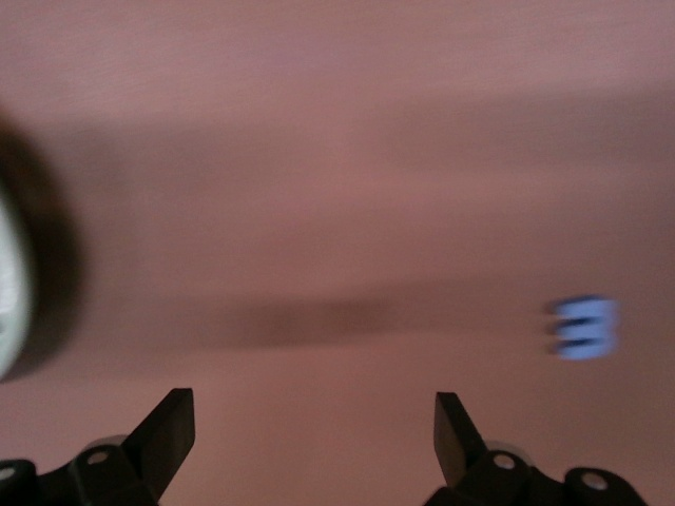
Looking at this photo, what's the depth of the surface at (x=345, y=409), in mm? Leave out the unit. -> 255
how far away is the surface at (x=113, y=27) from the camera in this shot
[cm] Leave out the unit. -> 18.2
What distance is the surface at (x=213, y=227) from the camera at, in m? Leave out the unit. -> 0.214
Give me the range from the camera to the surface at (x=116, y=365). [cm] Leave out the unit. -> 24.6
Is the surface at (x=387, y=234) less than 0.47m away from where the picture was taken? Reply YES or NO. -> YES
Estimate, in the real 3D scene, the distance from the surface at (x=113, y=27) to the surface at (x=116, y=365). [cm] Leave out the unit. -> 18.3
